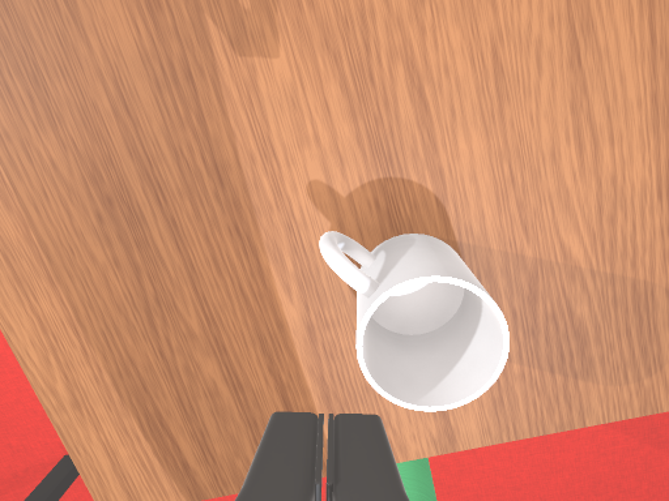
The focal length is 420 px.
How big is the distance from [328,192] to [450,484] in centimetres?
142.4

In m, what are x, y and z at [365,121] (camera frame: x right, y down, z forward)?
(0.019, -0.080, 0.261)

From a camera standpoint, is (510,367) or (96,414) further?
(96,414)

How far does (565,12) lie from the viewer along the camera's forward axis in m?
0.24

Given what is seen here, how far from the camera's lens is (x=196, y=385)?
12.66 inches

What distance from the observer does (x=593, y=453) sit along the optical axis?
1319mm

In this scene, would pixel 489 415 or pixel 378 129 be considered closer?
pixel 378 129

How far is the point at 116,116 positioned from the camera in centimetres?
26.8

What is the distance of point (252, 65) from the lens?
10.05 inches

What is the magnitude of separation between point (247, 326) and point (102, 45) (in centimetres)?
20.3

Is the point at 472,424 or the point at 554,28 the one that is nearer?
the point at 554,28

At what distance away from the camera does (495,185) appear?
26.7 cm

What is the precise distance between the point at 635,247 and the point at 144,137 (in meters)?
0.33

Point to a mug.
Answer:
(421, 322)

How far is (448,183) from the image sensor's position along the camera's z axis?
26.9 centimetres

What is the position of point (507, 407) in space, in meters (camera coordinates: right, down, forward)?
(0.128, 0.117, 0.312)

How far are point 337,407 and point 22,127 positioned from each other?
11.41 inches

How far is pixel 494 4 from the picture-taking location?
0.24 meters
